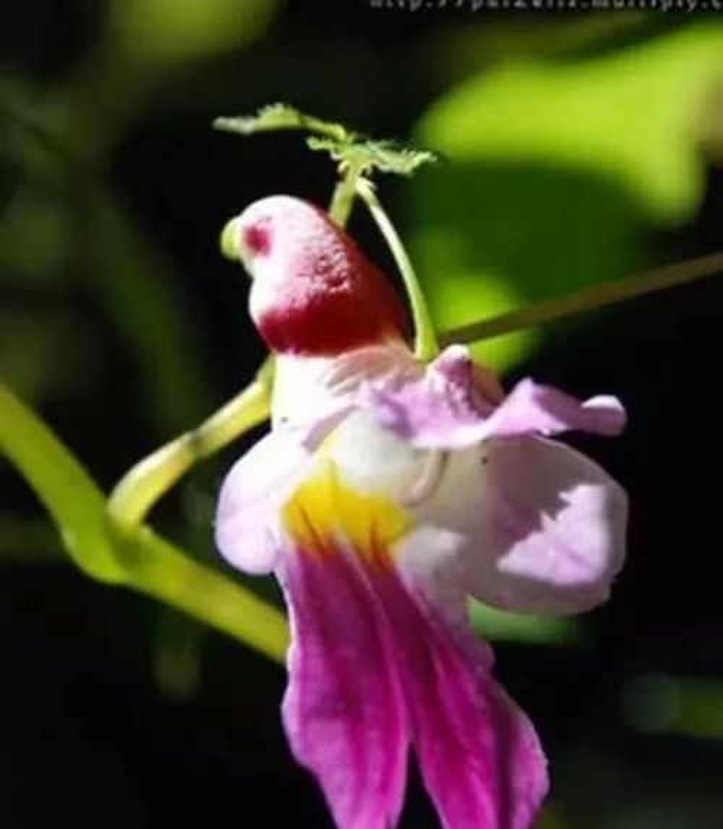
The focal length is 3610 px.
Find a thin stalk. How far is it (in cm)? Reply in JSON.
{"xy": [216, 426], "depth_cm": 27.3}
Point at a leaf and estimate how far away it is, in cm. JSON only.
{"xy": [333, 139], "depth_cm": 27.1}
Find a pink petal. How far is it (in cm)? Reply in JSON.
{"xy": [461, 709], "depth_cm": 26.5}
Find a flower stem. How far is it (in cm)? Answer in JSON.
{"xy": [407, 274], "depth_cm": 27.1}
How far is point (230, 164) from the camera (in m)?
0.271
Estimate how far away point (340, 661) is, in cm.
26.5
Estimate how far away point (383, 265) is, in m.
0.271
